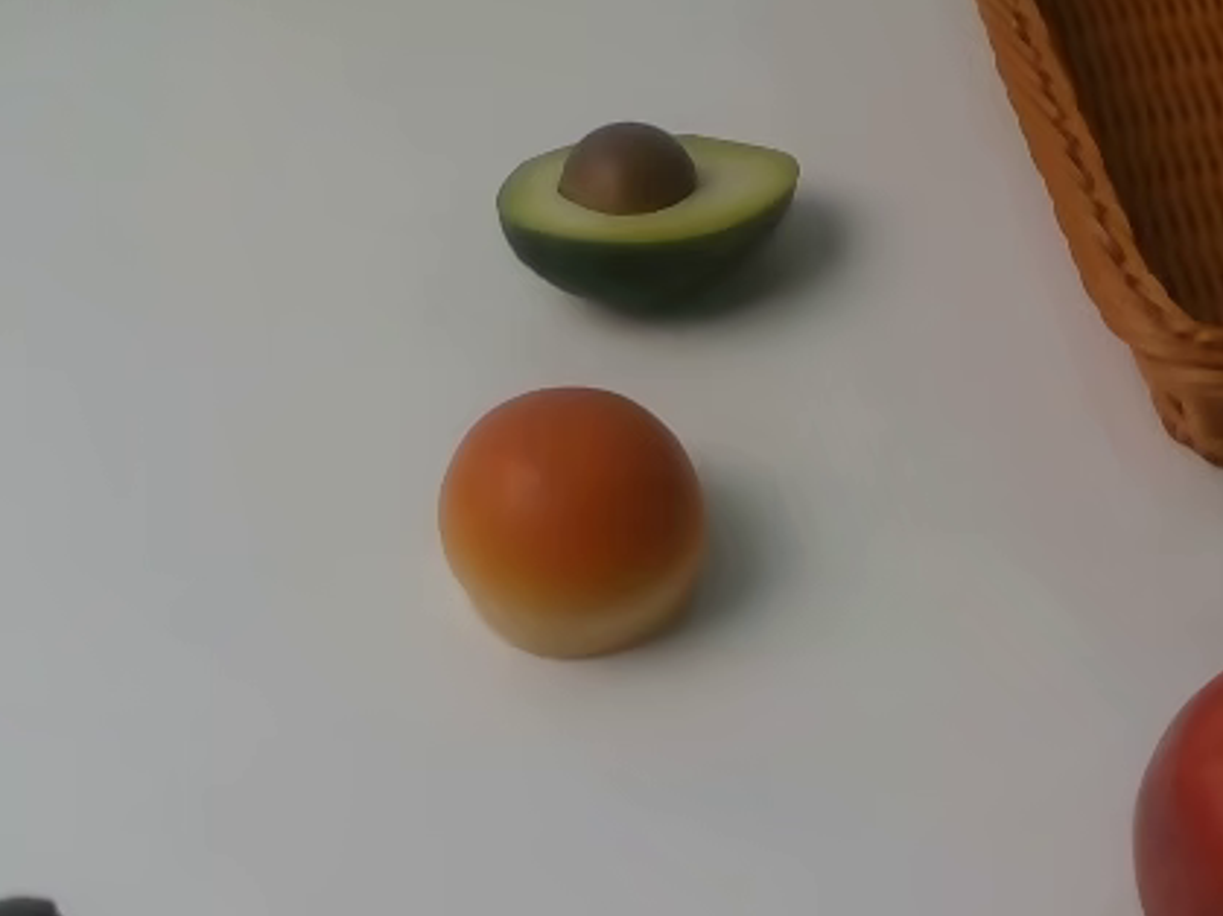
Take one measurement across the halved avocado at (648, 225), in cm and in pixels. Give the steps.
Real size ≈ 8.0 cm
Edge pixels: (509, 237), (782, 215)
Size in pixels = √((782 − 509)² + (237 − 215)²) = 274 px
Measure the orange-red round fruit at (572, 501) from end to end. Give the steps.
Real size ≈ 6.7 cm
Edge pixels: (572, 389), (572, 654)
Size in pixels = 654 − 389 = 265 px
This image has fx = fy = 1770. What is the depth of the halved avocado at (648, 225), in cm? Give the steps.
Distance from the camera = focal length × real size ÷ size in pixels = 1770 × 8.0 ÷ 274 = 51.7 cm
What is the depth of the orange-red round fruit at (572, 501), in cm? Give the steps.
Distance from the camera = focal length × real size ÷ size in pixels = 1770 × 6.7 ÷ 265 = 44.8 cm
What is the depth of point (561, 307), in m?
0.536
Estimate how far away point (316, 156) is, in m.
0.587
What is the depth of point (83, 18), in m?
0.643
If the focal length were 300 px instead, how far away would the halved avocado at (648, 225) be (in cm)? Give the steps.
Distance from the camera = focal length × real size ÷ size in pixels = 300 × 8.0 ÷ 274 = 8.8 cm
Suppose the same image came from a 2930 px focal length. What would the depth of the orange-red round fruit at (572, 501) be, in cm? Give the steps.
Distance from the camera = focal length × real size ÷ size in pixels = 2930 × 6.7 ÷ 265 = 74.1 cm
